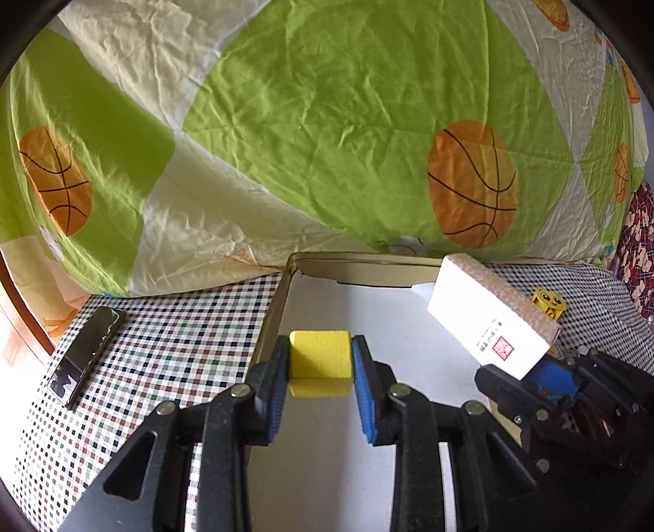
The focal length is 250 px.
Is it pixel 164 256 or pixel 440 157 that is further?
pixel 164 256

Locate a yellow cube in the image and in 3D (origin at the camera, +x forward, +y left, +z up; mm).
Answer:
(320, 360), at (106, 0, -36)

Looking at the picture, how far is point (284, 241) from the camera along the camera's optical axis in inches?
11.16

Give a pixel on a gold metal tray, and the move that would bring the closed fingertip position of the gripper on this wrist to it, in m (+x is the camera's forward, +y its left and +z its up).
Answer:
[273,323], offset (0.086, 0.041, -0.005)

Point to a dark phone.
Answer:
[86, 360]

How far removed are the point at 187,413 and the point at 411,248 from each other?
0.916 feet

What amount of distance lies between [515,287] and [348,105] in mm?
333

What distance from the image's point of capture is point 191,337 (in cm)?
23.8

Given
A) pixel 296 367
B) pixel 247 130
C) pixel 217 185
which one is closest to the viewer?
pixel 296 367

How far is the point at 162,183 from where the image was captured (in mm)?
213

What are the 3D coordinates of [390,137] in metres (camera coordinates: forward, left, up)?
(0.193, -0.065, 0.128)

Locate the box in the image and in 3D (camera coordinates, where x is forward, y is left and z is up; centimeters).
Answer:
(491, 327), at (10.2, -8.6, -2.4)

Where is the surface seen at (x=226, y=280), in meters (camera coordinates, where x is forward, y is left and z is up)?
(0.299, 0.117, -0.001)

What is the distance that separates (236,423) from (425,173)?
248mm

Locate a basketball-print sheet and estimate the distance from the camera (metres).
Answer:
(327, 123), 0.183 metres

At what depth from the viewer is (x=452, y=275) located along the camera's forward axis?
0.394ft

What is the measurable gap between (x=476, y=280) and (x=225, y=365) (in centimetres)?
21.4

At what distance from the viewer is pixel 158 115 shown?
0.535 feet

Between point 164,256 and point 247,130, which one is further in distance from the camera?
point 164,256

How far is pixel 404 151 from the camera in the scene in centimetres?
20.2

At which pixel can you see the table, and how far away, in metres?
(164, 348), 0.224 metres

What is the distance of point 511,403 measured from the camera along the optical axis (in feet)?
0.263

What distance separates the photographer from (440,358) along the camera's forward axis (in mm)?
206
